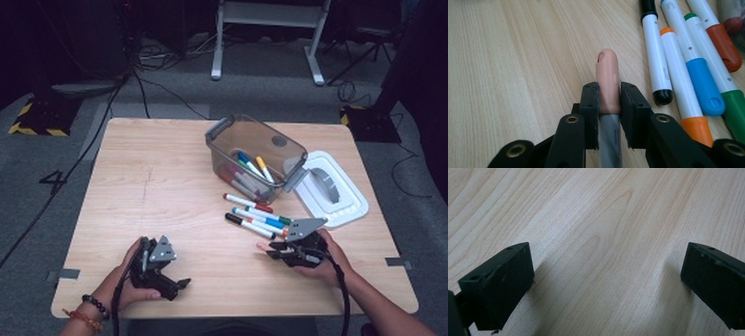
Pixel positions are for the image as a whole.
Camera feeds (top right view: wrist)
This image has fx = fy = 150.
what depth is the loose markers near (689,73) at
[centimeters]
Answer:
About 13 centimeters
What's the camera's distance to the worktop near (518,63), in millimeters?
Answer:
About 144 millimeters
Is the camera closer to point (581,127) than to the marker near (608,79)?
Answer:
Yes
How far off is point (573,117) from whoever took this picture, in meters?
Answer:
About 0.07 meters
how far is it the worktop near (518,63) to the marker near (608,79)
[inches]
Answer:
About 4 inches
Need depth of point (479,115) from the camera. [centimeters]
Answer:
About 12 centimeters
